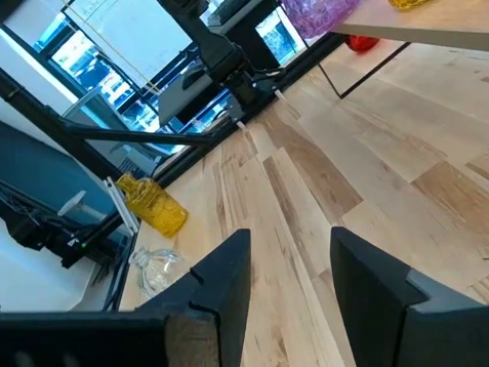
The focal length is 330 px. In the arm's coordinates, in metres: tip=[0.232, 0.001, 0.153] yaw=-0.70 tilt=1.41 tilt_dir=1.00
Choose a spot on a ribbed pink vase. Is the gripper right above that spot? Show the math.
Ribbed pink vase: at (316, 15)
Going straight down, the gripper lands: below the image
Gap right in the image: about 0.061 m
Gap up in the image: about 0.297 m
Image right, in the arm's axes = (cos(yaw), sin(yaw)) = (cos(-0.70), sin(-0.70)) = (0.765, -0.644)
Image up, in the arm's axes = (-sin(yaw), cos(yaw)) = (0.644, 0.765)
Move = gap right * image right + gap up * image up = 0.061 * (0.765, -0.644) + 0.297 * (0.644, 0.765) = (0.238, 0.188) m
Target = tip + move = (0.232, 0.001) + (0.238, 0.188) = (0.470, 0.189) m
Distance to move = sqrt(0.238^2 + 0.188^2) = 0.303 m
Lined up (within 0.02 m)? 0.303 >= 0.02, so no
